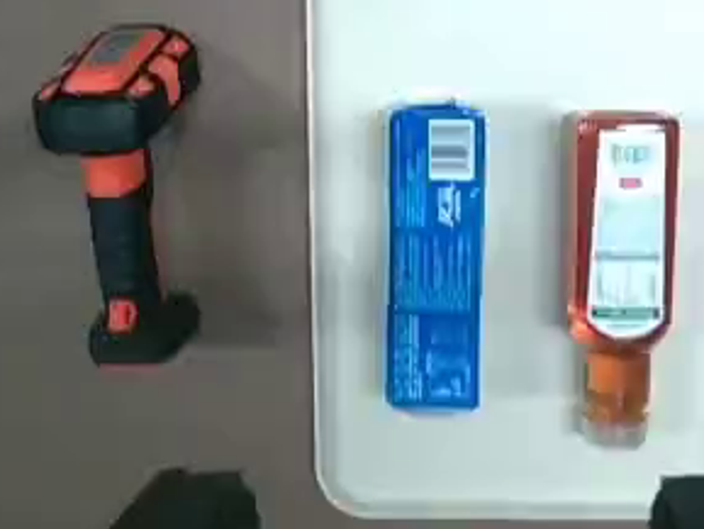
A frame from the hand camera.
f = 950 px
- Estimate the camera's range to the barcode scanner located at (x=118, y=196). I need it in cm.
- about 53 centimeters
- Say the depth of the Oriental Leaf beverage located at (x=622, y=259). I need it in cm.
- about 51 centimeters
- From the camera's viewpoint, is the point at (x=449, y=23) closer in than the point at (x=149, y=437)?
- yep
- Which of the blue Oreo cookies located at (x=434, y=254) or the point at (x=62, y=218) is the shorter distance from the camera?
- the blue Oreo cookies located at (x=434, y=254)
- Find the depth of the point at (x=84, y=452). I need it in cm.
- about 66 centimeters
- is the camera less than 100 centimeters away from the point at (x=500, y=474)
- yep
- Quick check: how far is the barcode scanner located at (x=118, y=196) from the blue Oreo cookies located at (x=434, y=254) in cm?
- about 17 centimeters
